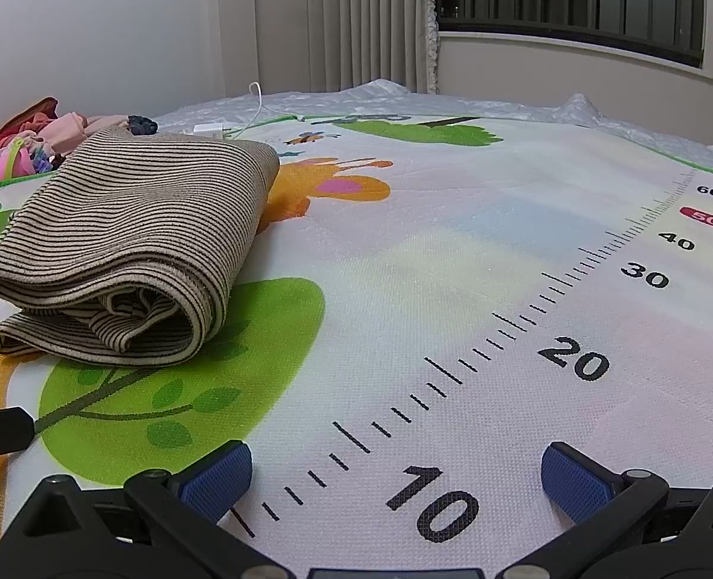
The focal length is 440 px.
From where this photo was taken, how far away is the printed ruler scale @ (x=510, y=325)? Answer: I'd say 19.7 cm.
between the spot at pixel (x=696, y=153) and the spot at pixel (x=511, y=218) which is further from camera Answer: That's the spot at pixel (x=696, y=153).
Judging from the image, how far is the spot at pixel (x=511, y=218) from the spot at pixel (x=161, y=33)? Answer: Just about 179.9 cm.
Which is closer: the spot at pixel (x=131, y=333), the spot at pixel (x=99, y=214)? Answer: That's the spot at pixel (x=131, y=333).
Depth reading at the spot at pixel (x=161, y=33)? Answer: It's 147.4 cm away.
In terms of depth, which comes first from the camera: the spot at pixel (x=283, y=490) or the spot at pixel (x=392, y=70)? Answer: The spot at pixel (x=283, y=490) is the nearer one.
